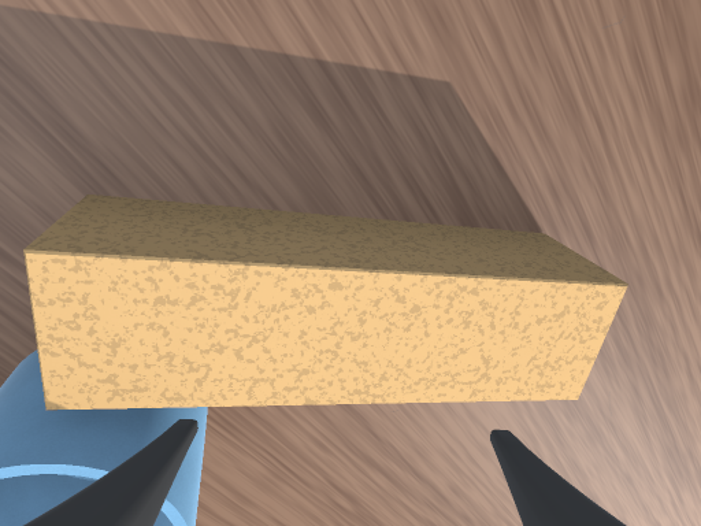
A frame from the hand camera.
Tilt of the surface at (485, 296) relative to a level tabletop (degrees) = 0
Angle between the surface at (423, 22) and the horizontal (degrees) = 0
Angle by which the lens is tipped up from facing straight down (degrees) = 27
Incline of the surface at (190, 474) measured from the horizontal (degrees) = 90
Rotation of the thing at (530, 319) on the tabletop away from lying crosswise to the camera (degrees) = 9
